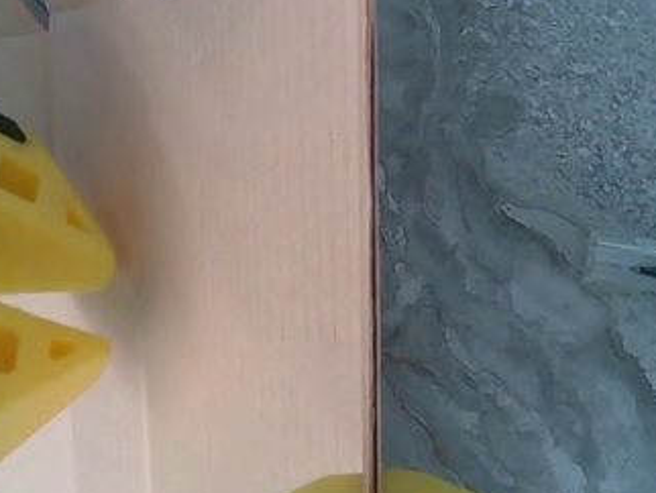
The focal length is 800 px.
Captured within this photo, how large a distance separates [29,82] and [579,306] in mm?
159

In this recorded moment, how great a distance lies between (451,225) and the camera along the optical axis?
0.207 metres

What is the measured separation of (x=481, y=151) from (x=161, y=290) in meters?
0.087

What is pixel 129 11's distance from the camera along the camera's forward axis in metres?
0.191

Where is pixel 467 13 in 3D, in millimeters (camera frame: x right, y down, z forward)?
(36, -60, 202)

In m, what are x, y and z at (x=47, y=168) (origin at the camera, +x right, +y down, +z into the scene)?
(-0.065, -0.018, 0.187)

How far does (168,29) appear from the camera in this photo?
0.583 feet

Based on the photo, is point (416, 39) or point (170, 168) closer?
point (170, 168)

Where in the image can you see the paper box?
[241, 131]

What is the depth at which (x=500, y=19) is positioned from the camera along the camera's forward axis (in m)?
0.199

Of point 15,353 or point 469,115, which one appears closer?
point 15,353

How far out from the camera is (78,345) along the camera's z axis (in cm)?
16.8

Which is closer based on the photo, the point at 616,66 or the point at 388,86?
the point at 616,66

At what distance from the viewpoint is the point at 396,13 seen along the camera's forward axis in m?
0.209

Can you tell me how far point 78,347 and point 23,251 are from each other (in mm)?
30

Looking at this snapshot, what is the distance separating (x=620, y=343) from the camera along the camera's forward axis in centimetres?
19.4

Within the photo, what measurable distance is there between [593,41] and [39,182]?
0.447ft

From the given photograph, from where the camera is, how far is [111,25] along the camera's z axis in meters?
0.198
